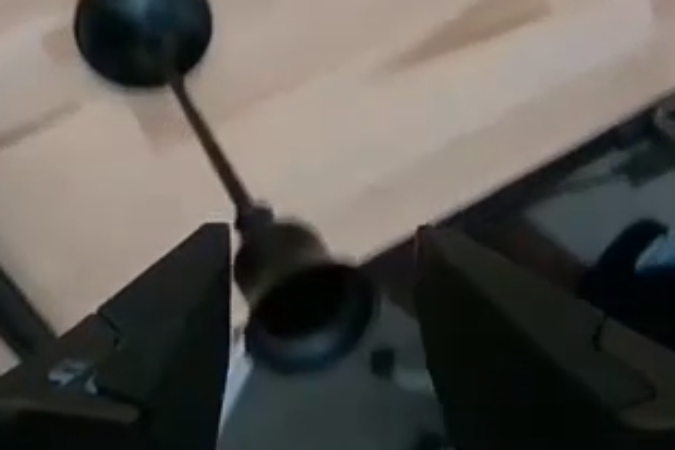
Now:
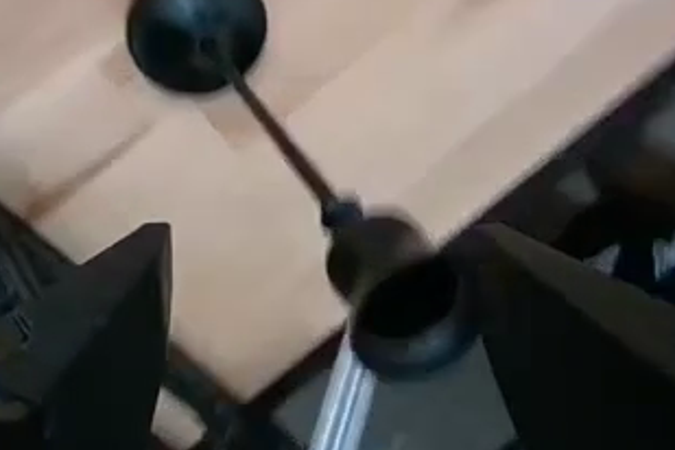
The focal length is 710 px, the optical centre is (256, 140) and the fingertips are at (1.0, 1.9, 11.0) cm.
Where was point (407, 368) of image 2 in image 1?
[293, 364]
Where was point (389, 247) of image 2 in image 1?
[292, 252]
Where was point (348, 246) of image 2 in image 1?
[256, 247]
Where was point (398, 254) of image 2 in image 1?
[300, 259]
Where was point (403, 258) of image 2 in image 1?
[303, 264]
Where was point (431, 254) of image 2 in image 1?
[331, 263]
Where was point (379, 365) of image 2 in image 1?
[270, 358]
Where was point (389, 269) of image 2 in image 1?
[289, 272]
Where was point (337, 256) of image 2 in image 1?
[244, 255]
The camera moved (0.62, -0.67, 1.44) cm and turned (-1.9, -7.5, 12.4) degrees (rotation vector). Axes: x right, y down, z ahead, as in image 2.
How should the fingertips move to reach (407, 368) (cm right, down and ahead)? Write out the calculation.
In image 1: (293, 364)
Lens distortion: small
With the camera's turn undone = (293, 364) rotated by (1.9, 7.5, -12.4) degrees = (431, 319)
Parallax in y = 319 - 368 = -49 px
Pixels from centre = 319 - 140 = 179 px
Depth = (focal length * move down - pixels from centre * move ahead) / parallax = (710 * (-0.67) - 179 * 1.44) / (-49) = (-475.7 - 257.76) / (-49) = -733.46 / (-49) = 15.0 cm
Right of the camera = (x - centre x) * depth / focal length = (407 - 256) * 15.0 / 710 = 3.2 cm
Down from the camera = (y - centre y) * depth / focal length = (368 - 140) * 15.0 / 710 = 4.8 cm
Offset = (right, down, depth) - fingertips = (3.2, 4.8, 15.0) - (1.0, 1.9, 11.0) = (2.2, 2.9, 4.0) cm
Between the fingers? no
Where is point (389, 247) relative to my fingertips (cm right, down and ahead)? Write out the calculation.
In image 1: (292, 252)
Lens distortion: small
With the camera's turn undone = (292, 252) rotated by (1.9, 7.5, -12.4) degrees = (406, 209)
Parallax in y = 209 - 247 = -38 px
Pixels from centre = 209 - 140 = 69 px
Depth = (focal length * move down - pixels from centre * move ahead) / parallax = (710 * (-0.67) - 69 * 1.44) / (-38) = (-475.7 - 99.36) / (-38) = -575.06 / (-38) = 15.1 cm
Right of the camera = (x - centre x) * depth / focal length = (389 - 256) * 15.1 / 710 = 2.8 cm
Down from the camera = (y - centre y) * depth / focal length = (247 - 140) * 15.1 / 710 = 2.3 cm
Offset = (right, down, depth) - fingertips = (2.8, 2.3, 15.1) - (1.0, 1.9, 11.0) = (1.8, 0.4, 4.1) cm
Between the fingers? no
